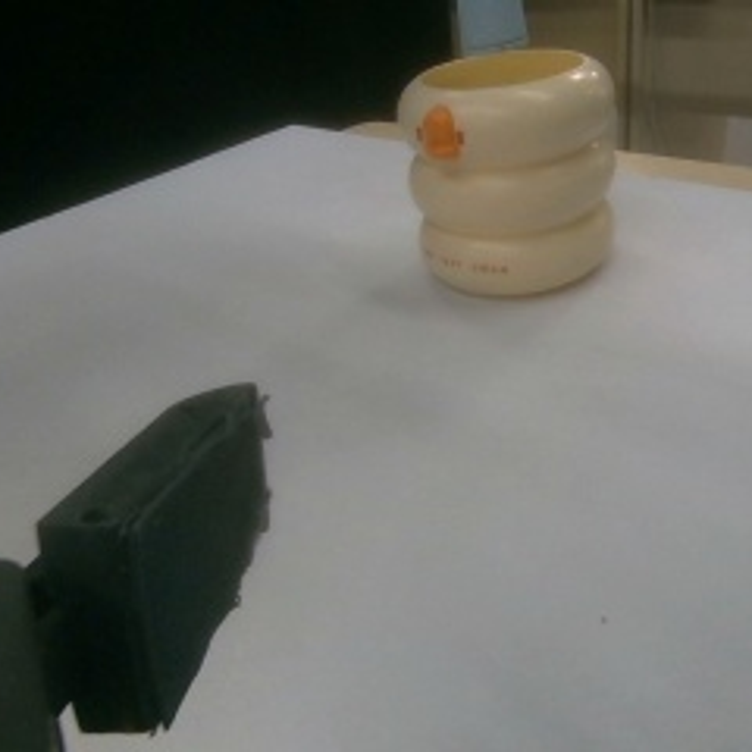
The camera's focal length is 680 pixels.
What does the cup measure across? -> 9.5 cm
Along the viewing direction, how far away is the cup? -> 30.3 cm
